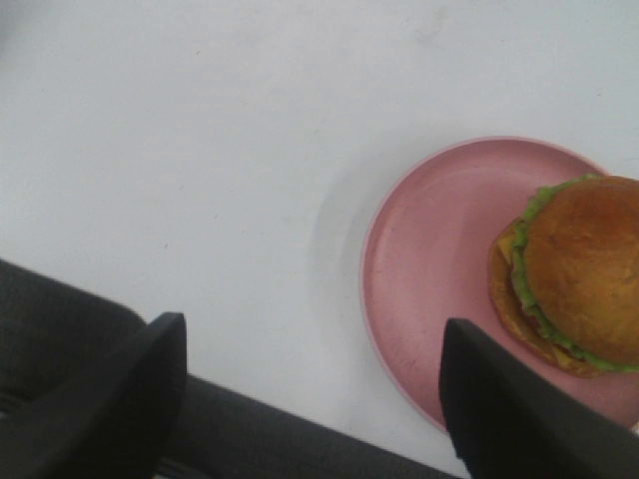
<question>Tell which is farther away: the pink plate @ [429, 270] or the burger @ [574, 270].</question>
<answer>the pink plate</answer>
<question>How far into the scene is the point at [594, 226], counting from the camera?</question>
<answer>26.0 centimetres</answer>
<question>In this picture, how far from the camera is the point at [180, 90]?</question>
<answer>37.7 centimetres</answer>
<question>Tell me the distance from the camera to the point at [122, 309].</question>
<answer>32.8 centimetres</answer>
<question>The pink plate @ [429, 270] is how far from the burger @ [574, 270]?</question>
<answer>9.5 centimetres</answer>
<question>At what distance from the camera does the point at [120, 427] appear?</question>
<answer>7.9 centimetres</answer>
